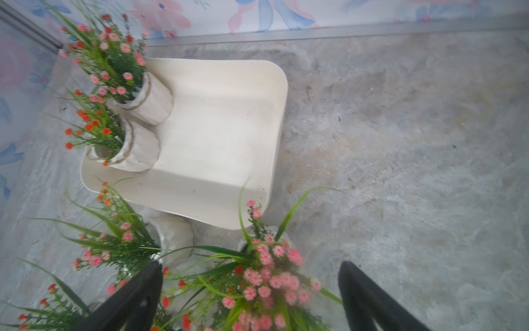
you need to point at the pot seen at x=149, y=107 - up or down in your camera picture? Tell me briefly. Move the hand up.
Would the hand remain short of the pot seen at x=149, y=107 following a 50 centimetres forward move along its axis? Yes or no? No
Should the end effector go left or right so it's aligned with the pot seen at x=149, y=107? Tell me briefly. From what I can see, left.
